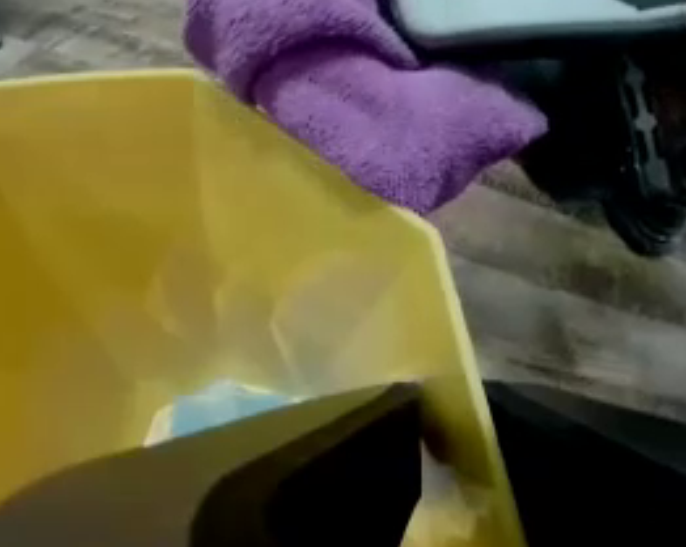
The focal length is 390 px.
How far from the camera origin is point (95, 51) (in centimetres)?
56.4

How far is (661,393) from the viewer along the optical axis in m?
0.349

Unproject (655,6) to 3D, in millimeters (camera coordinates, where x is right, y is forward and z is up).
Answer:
(70, 59, 61)

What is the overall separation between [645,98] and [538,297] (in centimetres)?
31.9

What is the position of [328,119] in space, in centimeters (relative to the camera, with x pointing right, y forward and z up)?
(-0.4, 8.5, 3.4)

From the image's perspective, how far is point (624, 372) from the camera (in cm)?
36.2

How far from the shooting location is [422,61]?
82 millimetres

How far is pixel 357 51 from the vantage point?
7.8 cm

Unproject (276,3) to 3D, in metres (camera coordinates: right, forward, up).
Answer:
(-0.016, 0.071, 0.054)

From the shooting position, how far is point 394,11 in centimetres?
7.7

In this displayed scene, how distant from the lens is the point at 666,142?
4.41 inches

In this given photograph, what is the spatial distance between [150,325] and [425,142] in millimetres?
154

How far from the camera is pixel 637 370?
362 millimetres

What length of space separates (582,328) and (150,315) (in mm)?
404

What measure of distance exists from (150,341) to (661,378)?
478 millimetres

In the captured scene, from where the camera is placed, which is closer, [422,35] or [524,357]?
[422,35]

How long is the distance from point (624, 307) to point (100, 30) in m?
0.918

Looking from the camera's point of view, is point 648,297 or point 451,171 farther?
point 648,297

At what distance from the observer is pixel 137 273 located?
6.65 inches
